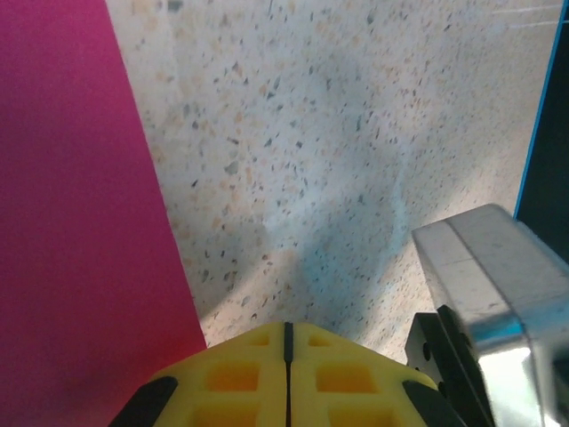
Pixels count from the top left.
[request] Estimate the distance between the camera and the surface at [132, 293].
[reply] Depth: 8 cm.
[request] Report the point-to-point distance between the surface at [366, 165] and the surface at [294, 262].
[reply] Estimated: 5 cm.
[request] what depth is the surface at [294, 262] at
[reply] Around 12 cm.
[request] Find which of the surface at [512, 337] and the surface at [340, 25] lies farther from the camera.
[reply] It would be the surface at [340, 25].
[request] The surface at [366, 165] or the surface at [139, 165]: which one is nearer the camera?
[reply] The surface at [139, 165] is nearer the lens.
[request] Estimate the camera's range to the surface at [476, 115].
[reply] I'd say 24 cm.
